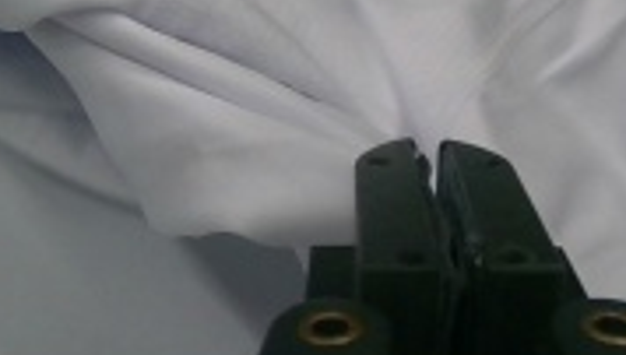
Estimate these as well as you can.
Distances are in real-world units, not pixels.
How far off is point <258, 339> from point <444, 335>? 8.7 cm
How far off is point <564, 177> from point <286, 124>? 7.2 cm
How far off is point <156, 297> from point <613, 138>? 11.6 cm
How far does the camera sit from point <311, 149>? 14.3 cm
Quick one: depth of point <444, 335>? 8.0 cm
depth of point <258, 339> 16.1 cm
Is point <613, 138> at less than 27 cm from the camera? Write 1 for yes and 0 for no. 1
What depth does the camera see point <286, 124> at? 15.1 cm
